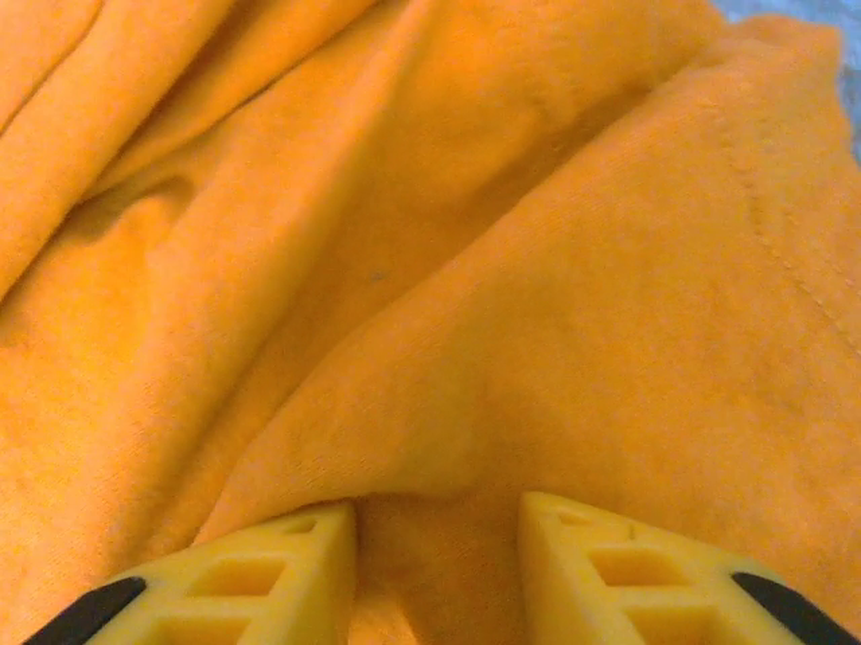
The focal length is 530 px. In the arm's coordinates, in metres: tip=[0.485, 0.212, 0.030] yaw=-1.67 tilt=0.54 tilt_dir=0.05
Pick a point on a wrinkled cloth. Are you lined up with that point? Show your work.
Wrinkled cloth: at (423, 261)
Going straight down, the gripper lands at: (438, 521)
Gap right in the image ≈ -0.002 m
Gap up in the image ≈ 0.048 m
Image right, in the arm's axes = (cos(yaw), sin(yaw)) = (cos(-1.67), sin(-1.67)) = (-0.099, -0.995)
Image up, in the arm's axes = (-sin(yaw), cos(yaw)) = (0.995, -0.099)
Move = gap right * image right + gap up * image up = -0.002 * (-0.099, -0.995) + 0.048 * (0.995, -0.099) = (0.048, -0.003) m
Target = tip + move = (0.485, 0.212) + (0.048, -0.003) = (0.533, 0.209) m
Length of the move = sqrt(0.048^2 + (-0.003)^2) = 0.048 m
Lined up (within 0.02 m)? 0.048 >= 0.02, so no
